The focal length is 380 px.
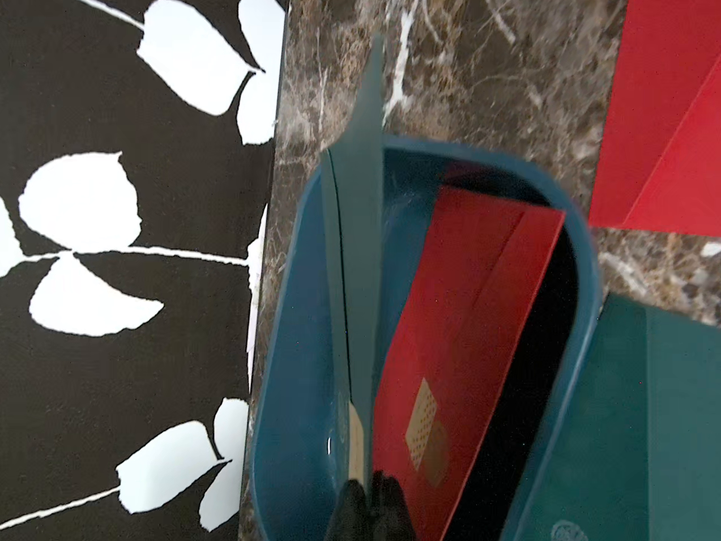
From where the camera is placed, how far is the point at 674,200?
0.519 ft

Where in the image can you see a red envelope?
[462, 337]

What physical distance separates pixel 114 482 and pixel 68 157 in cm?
26.5

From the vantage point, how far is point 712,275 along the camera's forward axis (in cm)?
15.0

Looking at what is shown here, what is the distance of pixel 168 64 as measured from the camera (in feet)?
1.084

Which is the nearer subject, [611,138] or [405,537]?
[405,537]

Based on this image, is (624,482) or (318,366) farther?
(318,366)

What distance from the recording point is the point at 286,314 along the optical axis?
0.783 feet

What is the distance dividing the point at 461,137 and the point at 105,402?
0.351 meters

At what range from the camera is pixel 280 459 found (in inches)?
10.49

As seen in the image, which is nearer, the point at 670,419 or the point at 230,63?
the point at 670,419

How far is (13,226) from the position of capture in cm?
27.5

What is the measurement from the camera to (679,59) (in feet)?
0.519

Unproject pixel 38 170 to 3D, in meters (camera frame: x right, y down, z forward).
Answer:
(-0.234, -0.068, 0.281)

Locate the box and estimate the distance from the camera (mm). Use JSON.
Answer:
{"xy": [586, 255], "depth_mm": 122}

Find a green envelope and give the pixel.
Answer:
(356, 220)

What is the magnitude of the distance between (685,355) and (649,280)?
0.102 feet

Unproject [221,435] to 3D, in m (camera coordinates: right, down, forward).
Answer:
(-0.151, 0.167, 0.415)

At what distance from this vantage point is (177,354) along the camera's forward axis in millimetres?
371

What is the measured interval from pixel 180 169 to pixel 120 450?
0.244 metres
